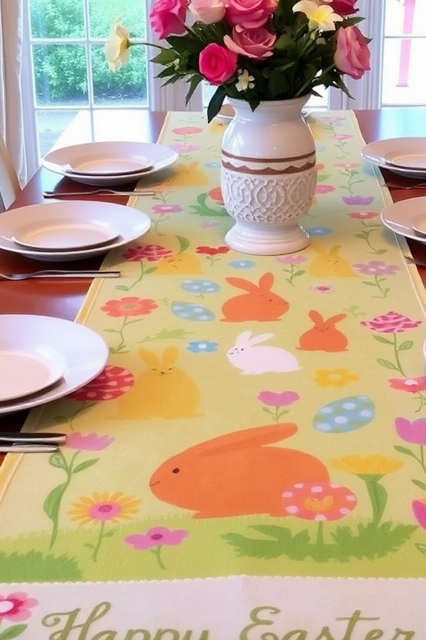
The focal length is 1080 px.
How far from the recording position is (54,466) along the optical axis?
1175mm

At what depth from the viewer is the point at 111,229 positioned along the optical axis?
186 centimetres

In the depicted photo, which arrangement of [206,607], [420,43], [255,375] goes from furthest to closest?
1. [420,43]
2. [255,375]
3. [206,607]

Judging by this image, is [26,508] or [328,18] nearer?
[26,508]

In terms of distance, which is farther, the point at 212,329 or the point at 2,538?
the point at 212,329

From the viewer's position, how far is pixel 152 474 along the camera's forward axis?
115cm

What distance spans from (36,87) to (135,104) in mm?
408

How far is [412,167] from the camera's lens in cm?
212

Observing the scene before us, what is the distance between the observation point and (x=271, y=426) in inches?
49.0

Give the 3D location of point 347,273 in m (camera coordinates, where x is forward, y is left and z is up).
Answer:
(1.70, -0.21, 0.07)

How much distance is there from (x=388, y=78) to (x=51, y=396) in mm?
3457

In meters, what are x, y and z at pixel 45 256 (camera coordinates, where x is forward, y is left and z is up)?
(1.72, 0.26, 0.10)

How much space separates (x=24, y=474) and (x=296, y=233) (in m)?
0.79

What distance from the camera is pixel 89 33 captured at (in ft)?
14.1

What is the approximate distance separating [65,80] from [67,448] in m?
3.41

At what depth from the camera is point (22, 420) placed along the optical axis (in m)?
1.27

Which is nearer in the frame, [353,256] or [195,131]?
[353,256]

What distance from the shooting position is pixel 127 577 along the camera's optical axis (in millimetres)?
991

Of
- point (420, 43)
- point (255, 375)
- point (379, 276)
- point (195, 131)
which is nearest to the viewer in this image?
point (255, 375)

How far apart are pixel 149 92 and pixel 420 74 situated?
1.13 m

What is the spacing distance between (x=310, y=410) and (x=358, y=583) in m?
0.34

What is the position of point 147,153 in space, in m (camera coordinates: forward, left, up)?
(2.26, 0.14, 0.35)

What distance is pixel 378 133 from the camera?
248cm
